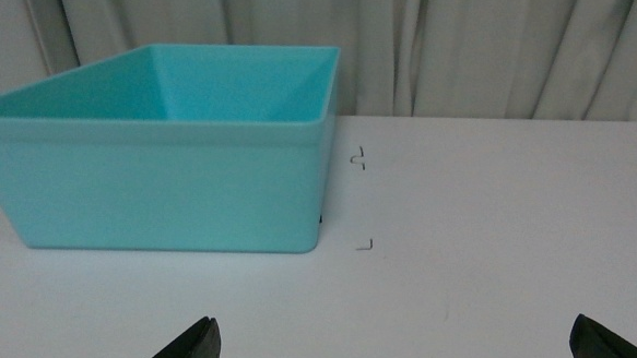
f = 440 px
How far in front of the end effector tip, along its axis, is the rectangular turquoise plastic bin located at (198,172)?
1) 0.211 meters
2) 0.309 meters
1
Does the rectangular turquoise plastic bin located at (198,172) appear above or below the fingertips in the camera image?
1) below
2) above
2
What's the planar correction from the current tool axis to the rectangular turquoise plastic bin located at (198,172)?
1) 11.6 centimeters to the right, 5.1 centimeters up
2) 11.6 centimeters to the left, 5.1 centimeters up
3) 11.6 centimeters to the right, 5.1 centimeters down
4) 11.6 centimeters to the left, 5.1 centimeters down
4
